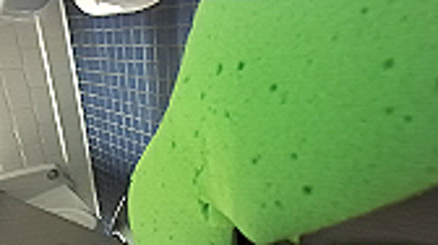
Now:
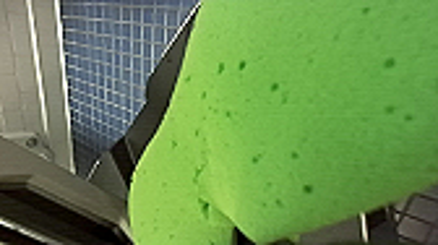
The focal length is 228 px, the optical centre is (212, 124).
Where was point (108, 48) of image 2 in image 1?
[121, 72]
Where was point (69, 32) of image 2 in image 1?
[81, 61]
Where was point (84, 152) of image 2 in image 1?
[105, 178]
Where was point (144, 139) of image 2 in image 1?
hidden
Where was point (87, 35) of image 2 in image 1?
[100, 62]
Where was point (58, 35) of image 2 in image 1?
[71, 64]
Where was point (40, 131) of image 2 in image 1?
[61, 162]
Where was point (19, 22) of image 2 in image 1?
[32, 55]
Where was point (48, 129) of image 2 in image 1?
[67, 158]
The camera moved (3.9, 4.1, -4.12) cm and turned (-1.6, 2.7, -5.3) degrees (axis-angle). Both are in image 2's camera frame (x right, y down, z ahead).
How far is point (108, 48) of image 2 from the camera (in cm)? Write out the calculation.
Match in image 1: (121, 72)
Lens distortion: small
Corrected for the turn = (121, 72) rotated by (1.6, -2.7, 5.3) degrees = (113, 55)
Disparity in y = 55 − 48 = 7 px, too small to triangulate
Depth by eye ≈ 82.6 cm
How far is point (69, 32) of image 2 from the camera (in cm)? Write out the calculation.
Match in image 1: (81, 61)
Lens distortion: small
Corrected for the turn = (81, 61) rotated by (1.6, -2.7, 5.3) degrees = (72, 39)
Disparity in y = 39 − 32 = 7 px, too small to triangulate
Depth by eye ≈ 93.8 cm
